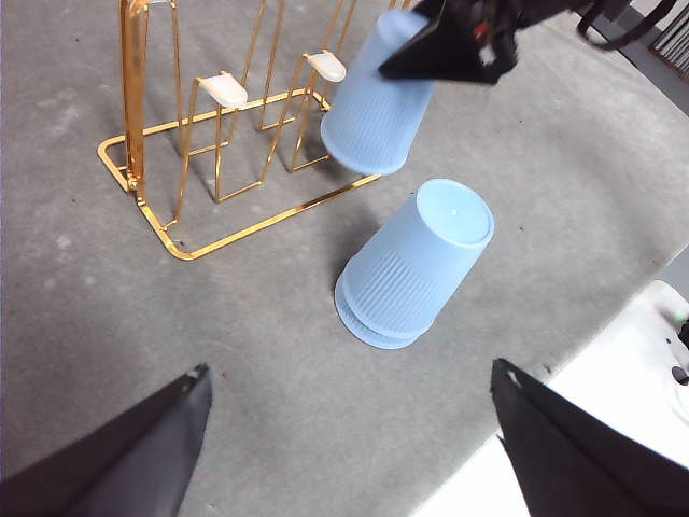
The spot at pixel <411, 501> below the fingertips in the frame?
Yes.

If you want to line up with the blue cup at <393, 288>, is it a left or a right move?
Right.

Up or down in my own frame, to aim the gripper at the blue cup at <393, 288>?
Down.

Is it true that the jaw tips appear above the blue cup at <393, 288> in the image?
No.

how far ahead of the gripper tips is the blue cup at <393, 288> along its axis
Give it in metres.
0.207 metres.

